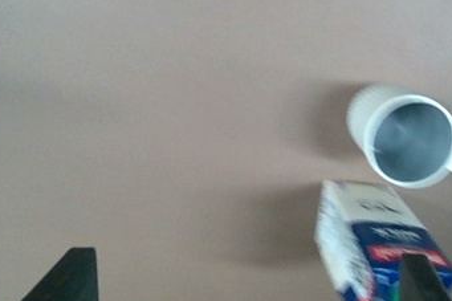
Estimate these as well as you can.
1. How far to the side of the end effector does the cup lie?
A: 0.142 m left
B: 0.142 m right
B
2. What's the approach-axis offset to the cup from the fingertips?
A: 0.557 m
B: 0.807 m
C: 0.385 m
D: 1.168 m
C
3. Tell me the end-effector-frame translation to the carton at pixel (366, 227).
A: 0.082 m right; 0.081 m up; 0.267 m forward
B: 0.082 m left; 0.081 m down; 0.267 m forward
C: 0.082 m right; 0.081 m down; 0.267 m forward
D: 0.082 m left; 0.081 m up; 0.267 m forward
C
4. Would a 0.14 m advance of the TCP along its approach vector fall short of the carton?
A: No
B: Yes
B
